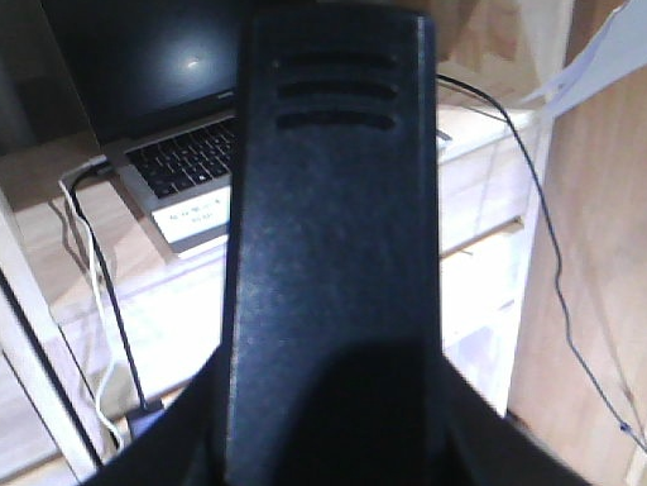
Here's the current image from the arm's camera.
[request] I want to know how far the spot at (x=536, y=105) is from the camera. Use cm. Number only.
[reply] 77.3
[request] Is distance camera to the spot at (x=297, y=201) smaller than 5 cm? (yes/no)
[reply] no
[request] Would you say the stapler at (x=334, y=232) or the spot at (x=137, y=394) is farther from the camera?
[reply] spot at (x=137, y=394)
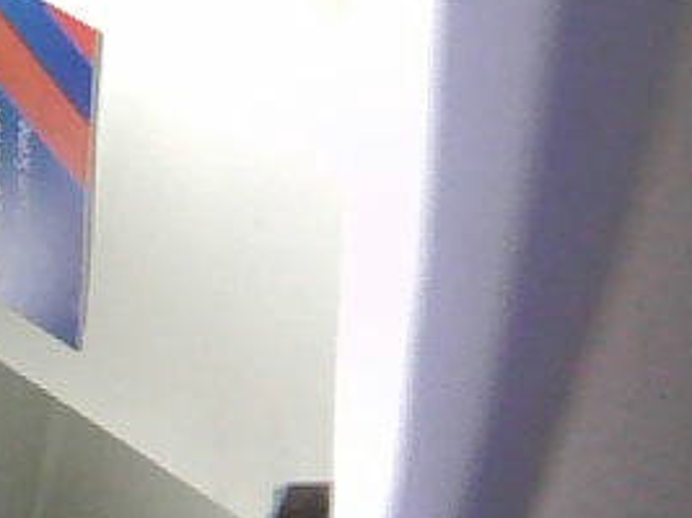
[request] I want to know how far the paper at (x=6, y=141) is from the camera. Use cm. Number only.
[reply] 170.1
[request] Is distance camera to the spot at (x=252, y=475) smaller than 90 cm? (yes/no)
[reply] no
[request] Would you say the spot at (x=504, y=27) or the spot at (x=605, y=226) is farther from the camera?
[reply] spot at (x=605, y=226)
